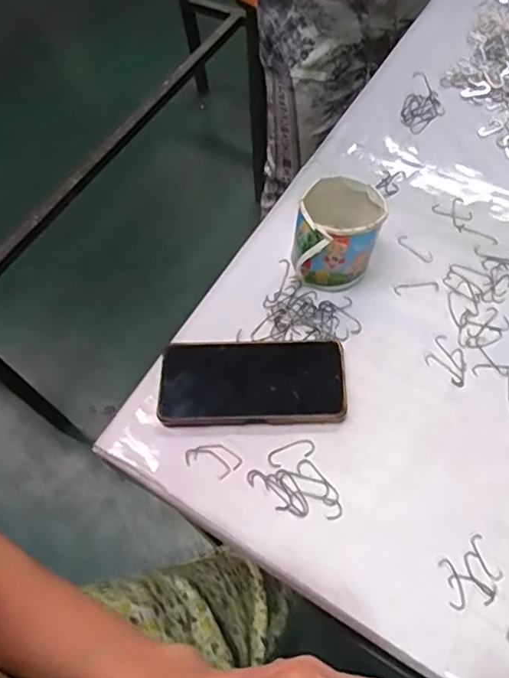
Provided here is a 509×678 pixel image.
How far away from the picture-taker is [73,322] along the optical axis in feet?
5.473

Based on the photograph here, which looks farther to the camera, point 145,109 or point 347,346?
point 145,109

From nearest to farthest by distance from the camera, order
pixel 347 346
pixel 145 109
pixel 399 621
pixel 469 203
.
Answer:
pixel 399 621 < pixel 347 346 < pixel 469 203 < pixel 145 109

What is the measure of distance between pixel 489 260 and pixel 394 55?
367 mm

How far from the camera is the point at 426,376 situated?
0.509m

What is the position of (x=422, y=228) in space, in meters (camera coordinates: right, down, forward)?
(0.183, -0.121, 0.590)

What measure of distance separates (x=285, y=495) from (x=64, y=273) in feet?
4.251

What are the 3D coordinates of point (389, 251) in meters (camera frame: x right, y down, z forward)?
(0.143, -0.093, 0.576)

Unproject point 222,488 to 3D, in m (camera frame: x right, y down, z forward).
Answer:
(-0.027, 0.128, 0.481)

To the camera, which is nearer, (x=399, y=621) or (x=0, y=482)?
(x=399, y=621)

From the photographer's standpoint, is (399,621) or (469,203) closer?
(399,621)

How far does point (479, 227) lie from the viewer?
0.586m

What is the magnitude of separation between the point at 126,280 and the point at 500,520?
4.658 feet

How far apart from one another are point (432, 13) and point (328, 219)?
48.0cm

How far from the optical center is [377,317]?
54.6 cm

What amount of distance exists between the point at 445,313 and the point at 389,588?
10.22 inches

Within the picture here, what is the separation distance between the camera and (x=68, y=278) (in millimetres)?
1604

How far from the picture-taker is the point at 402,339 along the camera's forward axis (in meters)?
0.531

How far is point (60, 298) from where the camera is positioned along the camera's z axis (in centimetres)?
161.5

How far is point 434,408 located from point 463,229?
0.213 metres

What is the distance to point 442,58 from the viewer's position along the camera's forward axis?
0.719 meters

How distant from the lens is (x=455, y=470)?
0.463 metres

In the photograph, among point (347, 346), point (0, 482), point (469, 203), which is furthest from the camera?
point (0, 482)
